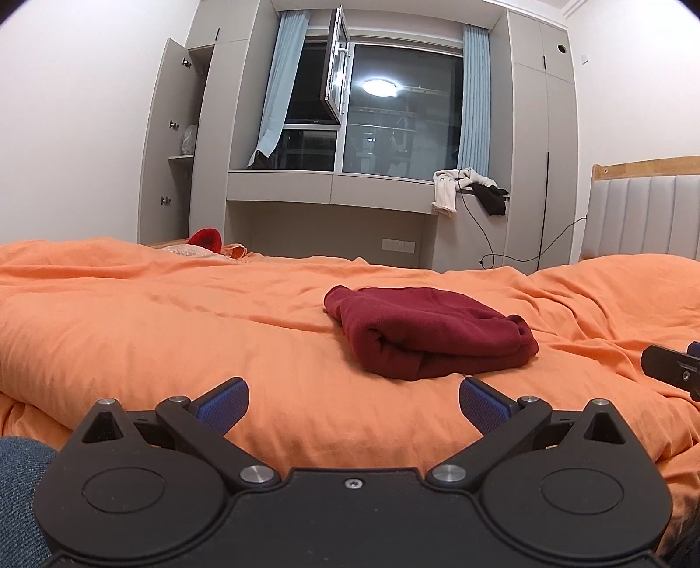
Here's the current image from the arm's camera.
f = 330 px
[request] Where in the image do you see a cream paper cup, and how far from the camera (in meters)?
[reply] not visible
[request] Point to a dark red garment, then give the depth in meters.
[reply] (429, 331), 0.3 metres
[request] Where in the image do you see any cabinet door, and how far from the camera (in meters)?
[reply] (162, 140), 1.8 metres
[request] Give the depth of the orange bedspread at (175, 314) relative to the camera. [meters] Roughly is fine.
[reply] 0.4
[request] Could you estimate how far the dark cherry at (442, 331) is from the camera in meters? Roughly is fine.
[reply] no dark cherry in view
[request] What depth does the camera see pixel (368, 210) at in meters? Roughly is fine.
[reply] 2.5
